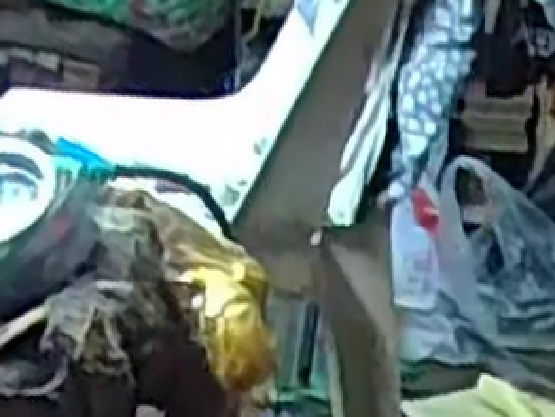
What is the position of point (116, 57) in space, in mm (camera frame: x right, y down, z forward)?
(-199, -188, 1820)

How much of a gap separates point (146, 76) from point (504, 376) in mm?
611

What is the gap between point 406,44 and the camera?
99.6 cm

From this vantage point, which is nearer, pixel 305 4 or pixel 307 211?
pixel 307 211

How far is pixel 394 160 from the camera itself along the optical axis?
3.322 ft

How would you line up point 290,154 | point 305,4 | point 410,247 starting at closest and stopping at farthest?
point 290,154, point 305,4, point 410,247

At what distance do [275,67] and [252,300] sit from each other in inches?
28.58

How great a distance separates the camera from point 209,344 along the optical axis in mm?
505

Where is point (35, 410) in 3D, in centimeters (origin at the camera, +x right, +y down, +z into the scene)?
(-6.7, 5.6, 41.0)

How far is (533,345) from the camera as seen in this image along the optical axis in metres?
1.557

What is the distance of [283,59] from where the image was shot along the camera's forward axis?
1.221m

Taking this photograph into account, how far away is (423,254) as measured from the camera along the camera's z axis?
164.9 cm

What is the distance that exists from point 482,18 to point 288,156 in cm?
15.5

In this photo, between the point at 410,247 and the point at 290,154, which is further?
the point at 410,247

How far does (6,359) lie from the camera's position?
0.409m

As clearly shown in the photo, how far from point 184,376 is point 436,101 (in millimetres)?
519

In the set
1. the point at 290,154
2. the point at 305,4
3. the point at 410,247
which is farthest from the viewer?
the point at 410,247

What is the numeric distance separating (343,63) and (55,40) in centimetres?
90.4

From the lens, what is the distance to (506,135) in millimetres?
1874

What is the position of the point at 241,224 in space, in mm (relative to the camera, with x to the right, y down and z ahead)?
(-22, 10, 919)

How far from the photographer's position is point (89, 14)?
1.783m

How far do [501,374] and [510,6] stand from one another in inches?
28.64
